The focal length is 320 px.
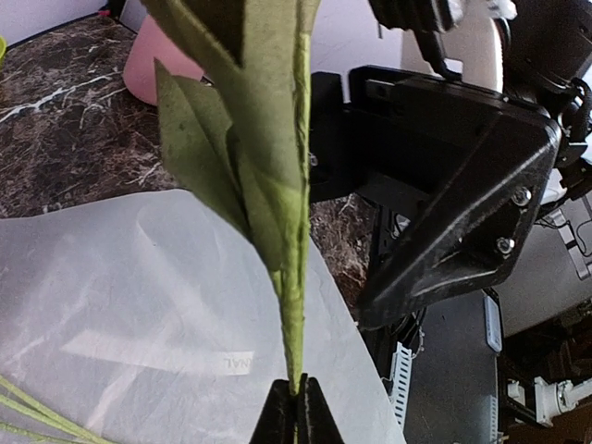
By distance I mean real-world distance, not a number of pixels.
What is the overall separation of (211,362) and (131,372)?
0.273 feet

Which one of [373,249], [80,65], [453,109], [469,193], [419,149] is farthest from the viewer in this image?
[373,249]

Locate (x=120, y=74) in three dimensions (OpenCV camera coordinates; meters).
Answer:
(-0.269, -0.239, 0.424)

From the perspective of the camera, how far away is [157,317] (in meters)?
0.289

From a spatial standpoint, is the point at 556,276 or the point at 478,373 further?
the point at 556,276

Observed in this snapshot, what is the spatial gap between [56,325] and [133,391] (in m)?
0.094

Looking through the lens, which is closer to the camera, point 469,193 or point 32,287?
point 469,193

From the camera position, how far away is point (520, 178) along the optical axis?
0.076m

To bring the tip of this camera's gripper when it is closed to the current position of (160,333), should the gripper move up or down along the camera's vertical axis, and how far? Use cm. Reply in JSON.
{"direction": "down", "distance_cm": 5.4}

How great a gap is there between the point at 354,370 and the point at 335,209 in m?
0.276

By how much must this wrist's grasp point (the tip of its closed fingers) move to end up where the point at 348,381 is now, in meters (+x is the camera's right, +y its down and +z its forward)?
(0.077, 0.153, 0.284)

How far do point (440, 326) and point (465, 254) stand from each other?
55.0 cm

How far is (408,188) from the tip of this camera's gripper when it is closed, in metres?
0.103

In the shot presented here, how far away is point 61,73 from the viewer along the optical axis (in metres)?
0.355

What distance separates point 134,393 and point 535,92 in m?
0.378

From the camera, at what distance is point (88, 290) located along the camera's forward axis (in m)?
0.262

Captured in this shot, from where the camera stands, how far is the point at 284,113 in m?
0.061

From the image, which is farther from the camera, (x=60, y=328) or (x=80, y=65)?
(x=80, y=65)

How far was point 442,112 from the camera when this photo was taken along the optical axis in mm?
108

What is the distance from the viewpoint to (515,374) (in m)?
0.639

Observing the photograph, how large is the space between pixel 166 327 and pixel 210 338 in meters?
0.048

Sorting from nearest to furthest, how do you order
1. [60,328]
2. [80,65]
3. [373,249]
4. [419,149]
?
[419,149], [60,328], [80,65], [373,249]

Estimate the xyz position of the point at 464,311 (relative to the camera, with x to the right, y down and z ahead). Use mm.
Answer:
(419, 208, 653)

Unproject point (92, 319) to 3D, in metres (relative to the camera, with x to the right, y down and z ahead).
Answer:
(-0.184, 0.091, 0.250)

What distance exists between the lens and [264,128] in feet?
0.205

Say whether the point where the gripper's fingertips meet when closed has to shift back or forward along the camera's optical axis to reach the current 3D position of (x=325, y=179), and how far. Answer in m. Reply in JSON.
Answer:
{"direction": "forward", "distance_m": 0.069}

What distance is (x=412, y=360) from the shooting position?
0.467 metres
